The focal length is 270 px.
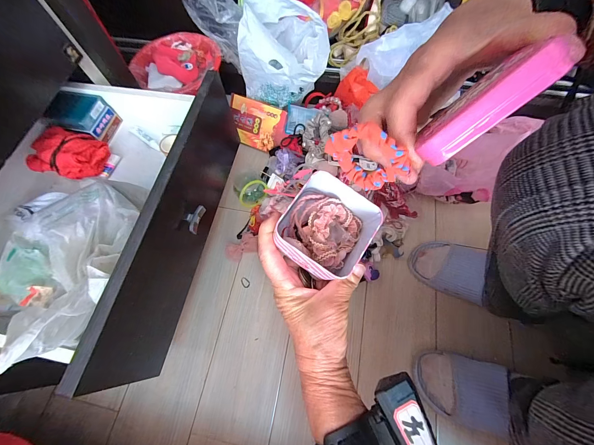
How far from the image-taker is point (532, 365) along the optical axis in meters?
0.41

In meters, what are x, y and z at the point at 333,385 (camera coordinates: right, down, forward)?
(0.030, 0.135, 0.219)

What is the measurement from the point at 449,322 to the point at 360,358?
176 mm

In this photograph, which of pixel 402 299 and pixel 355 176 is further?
pixel 402 299

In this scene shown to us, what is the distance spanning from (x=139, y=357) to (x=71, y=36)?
51.6cm

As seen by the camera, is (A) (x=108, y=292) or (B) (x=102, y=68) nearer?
(A) (x=108, y=292)

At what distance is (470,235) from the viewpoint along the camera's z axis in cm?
53.3

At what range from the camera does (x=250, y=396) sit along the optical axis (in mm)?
455

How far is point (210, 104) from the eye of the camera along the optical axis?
537mm

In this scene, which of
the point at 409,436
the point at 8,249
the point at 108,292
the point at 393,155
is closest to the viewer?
the point at 393,155

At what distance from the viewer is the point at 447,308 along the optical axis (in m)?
0.49

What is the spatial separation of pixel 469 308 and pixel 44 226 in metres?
0.65

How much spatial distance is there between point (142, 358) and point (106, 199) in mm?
291

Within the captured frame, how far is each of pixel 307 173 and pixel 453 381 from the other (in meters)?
0.44

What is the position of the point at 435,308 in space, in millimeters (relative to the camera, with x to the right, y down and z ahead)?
(259, 162, 498)

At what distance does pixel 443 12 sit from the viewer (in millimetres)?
537

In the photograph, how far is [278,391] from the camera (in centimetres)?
45.6

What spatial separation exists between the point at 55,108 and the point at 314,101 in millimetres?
529

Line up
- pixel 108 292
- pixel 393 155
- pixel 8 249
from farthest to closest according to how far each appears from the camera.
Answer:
pixel 8 249
pixel 108 292
pixel 393 155

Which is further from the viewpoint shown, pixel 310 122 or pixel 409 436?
pixel 310 122

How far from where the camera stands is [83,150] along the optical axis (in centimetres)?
40.4

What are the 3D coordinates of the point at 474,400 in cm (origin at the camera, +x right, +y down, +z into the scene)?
(26.8, 27.0, 40.2)

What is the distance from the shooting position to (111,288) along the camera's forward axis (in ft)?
0.88
